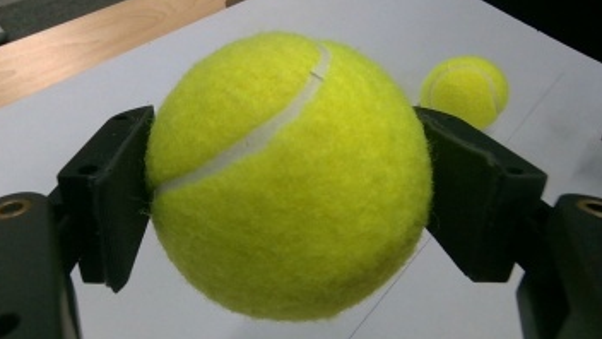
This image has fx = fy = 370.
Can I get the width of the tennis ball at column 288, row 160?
6.6 cm
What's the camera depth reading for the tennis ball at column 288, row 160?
7.2 cm
